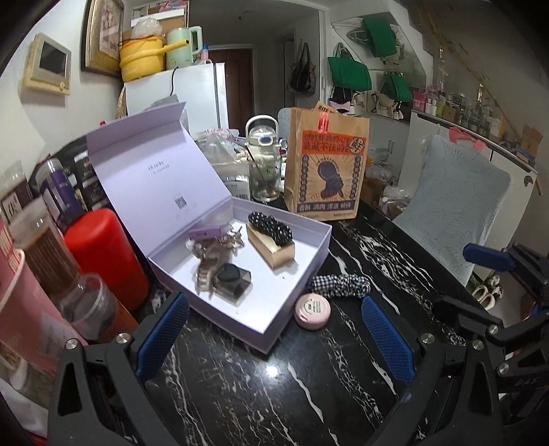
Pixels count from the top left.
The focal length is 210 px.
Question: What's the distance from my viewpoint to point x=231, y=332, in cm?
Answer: about 25.5 cm

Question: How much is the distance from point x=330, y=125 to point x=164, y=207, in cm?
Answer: about 33.1 cm

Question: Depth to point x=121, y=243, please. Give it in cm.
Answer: about 24.2 cm

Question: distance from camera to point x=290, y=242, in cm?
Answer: about 34.6 cm

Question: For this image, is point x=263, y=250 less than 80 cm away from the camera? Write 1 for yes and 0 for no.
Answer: 1

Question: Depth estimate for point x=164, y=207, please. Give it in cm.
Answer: about 33.3 cm

